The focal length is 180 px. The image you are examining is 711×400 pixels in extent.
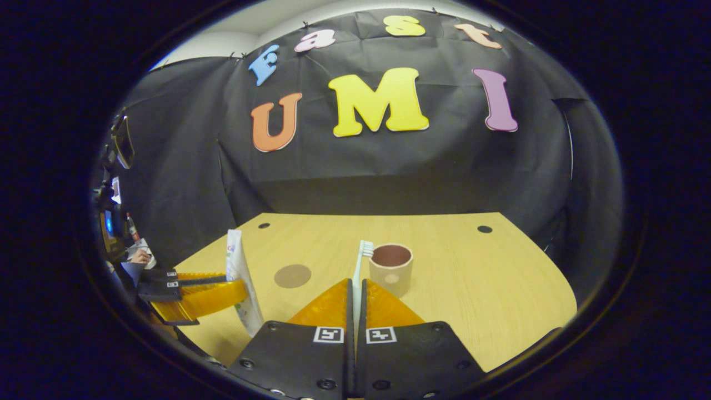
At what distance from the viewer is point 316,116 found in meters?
0.641

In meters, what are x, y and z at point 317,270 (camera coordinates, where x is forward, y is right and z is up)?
(0.394, -0.097, -0.178)

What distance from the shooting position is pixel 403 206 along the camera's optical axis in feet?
2.141

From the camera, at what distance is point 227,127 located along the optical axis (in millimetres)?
741

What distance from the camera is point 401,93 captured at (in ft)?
1.675

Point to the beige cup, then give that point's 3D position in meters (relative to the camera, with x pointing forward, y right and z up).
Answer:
(390, 268), at (0.246, 0.049, -0.106)

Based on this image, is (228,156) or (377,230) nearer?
(377,230)

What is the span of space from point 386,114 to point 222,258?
80.7 centimetres

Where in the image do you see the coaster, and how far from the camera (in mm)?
(293, 276), 374 mm

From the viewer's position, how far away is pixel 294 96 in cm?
63.7

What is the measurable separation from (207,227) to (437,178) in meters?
1.108

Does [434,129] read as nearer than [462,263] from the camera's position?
No

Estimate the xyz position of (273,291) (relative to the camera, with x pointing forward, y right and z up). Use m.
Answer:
(0.318, -0.188, -0.219)

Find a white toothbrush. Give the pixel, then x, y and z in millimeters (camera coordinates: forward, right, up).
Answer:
(357, 283), at (136, 0, -75)

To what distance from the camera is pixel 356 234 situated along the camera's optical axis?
55.4 cm

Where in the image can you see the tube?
(236, 257)

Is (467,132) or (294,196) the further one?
(294,196)

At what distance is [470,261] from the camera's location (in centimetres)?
33.8

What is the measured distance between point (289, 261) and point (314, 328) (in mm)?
421

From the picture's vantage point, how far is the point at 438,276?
1.045 ft

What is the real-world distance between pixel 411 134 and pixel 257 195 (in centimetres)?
81.1
